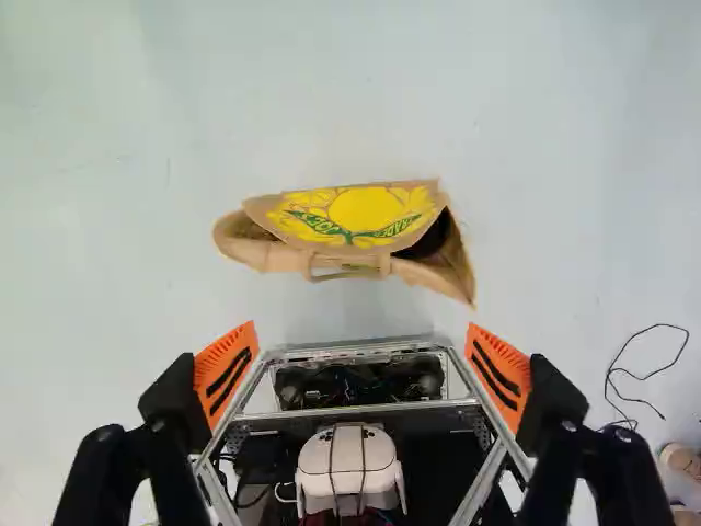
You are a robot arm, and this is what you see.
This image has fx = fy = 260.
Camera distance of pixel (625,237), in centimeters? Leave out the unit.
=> 74
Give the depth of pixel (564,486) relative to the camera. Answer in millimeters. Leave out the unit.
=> 83
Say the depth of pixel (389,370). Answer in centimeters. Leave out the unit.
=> 73
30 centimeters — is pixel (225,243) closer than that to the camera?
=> no
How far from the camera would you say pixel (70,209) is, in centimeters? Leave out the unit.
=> 73
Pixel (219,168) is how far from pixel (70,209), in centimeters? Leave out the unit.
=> 47
